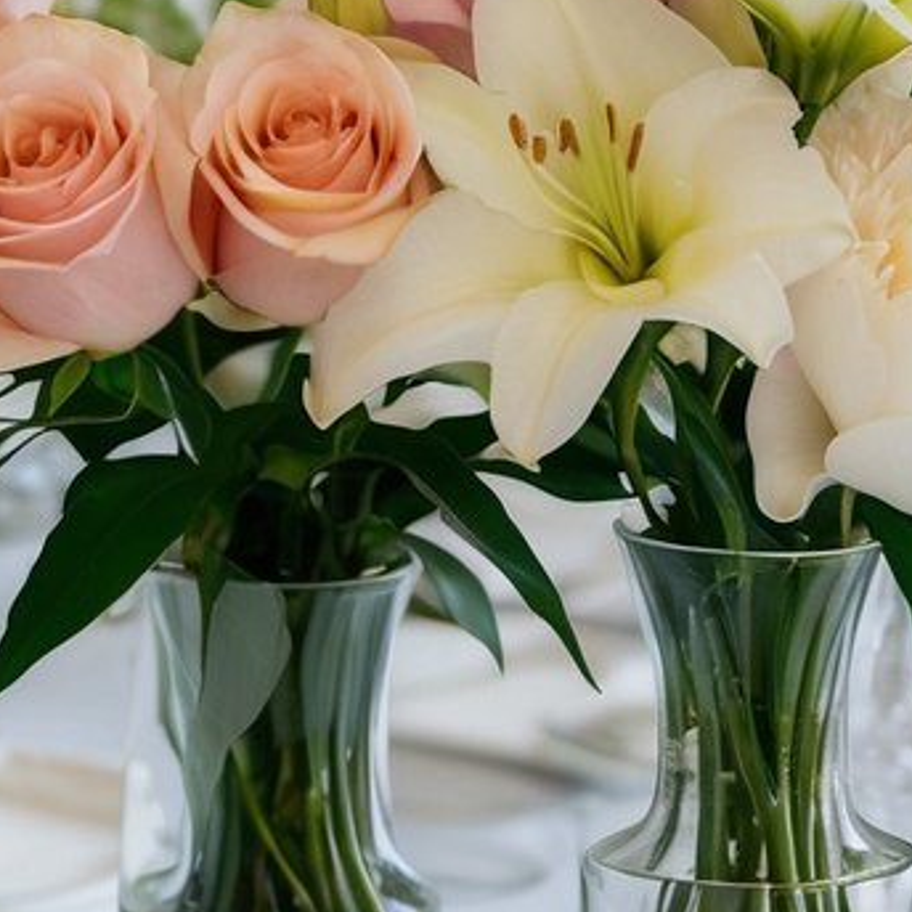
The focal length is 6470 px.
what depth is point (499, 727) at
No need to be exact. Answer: The depth is 2.19 metres.
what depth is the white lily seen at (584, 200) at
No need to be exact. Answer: The depth is 1.53 metres.
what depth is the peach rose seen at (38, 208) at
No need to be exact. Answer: The depth is 1.51 metres.
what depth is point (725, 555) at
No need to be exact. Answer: The depth is 1.55 metres.
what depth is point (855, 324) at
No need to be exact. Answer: The depth is 1.49 metres.
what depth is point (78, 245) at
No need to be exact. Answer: The depth is 1.51 metres.
